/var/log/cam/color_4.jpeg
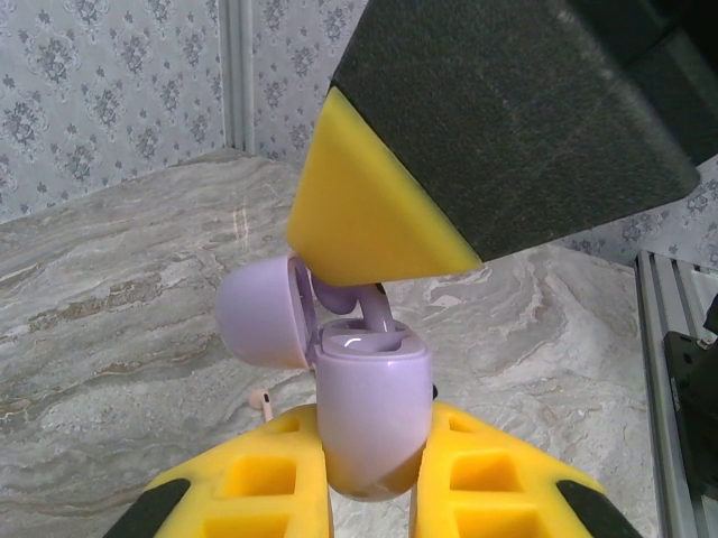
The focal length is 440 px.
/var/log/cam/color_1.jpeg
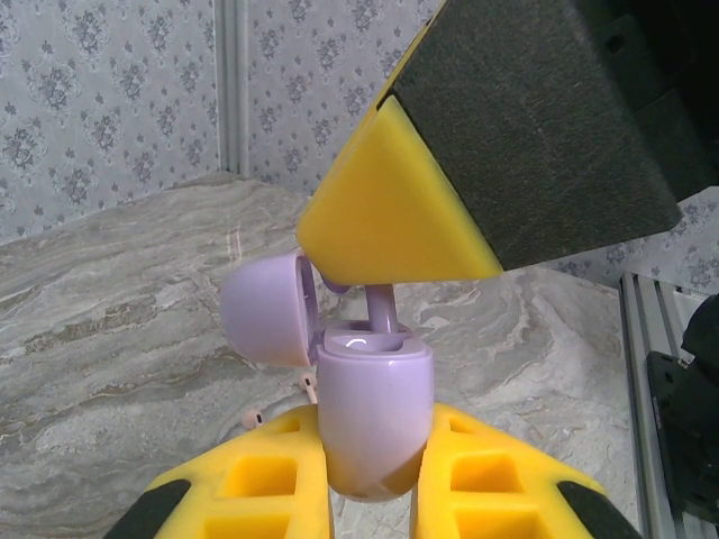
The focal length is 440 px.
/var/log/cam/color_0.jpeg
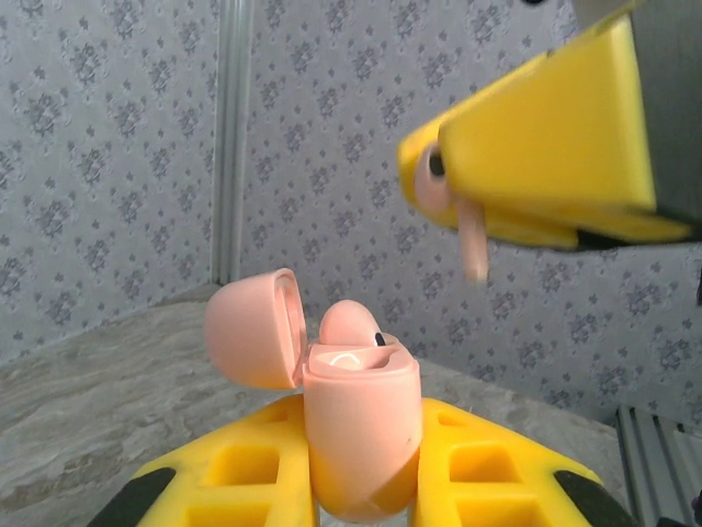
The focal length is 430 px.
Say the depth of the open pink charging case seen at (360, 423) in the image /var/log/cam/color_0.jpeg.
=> approx. 6 centimetres
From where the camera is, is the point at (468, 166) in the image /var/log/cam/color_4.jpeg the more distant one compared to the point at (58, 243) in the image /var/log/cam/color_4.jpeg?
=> no
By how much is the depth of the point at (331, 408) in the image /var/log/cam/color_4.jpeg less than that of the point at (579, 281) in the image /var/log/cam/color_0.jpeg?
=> 54 centimetres
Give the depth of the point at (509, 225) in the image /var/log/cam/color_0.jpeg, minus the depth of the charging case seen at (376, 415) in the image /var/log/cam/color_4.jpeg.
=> 5 centimetres
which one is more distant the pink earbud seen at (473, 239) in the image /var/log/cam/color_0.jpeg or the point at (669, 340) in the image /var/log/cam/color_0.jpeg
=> the point at (669, 340) in the image /var/log/cam/color_0.jpeg
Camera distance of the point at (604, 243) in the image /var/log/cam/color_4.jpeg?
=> approx. 67 centimetres
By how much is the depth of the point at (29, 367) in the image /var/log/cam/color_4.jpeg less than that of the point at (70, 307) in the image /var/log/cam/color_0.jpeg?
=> 26 centimetres
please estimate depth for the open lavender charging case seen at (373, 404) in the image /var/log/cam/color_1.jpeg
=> approx. 7 centimetres
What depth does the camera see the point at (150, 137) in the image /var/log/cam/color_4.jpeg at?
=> approx. 70 centimetres
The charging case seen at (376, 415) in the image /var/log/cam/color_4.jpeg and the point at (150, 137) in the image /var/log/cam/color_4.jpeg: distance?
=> approx. 75 centimetres
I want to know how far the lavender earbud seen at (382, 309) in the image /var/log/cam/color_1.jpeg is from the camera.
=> approx. 9 centimetres
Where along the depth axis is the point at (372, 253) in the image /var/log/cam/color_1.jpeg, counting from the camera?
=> approx. 9 centimetres
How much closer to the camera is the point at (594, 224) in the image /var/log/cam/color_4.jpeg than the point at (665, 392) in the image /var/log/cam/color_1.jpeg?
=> 36 centimetres
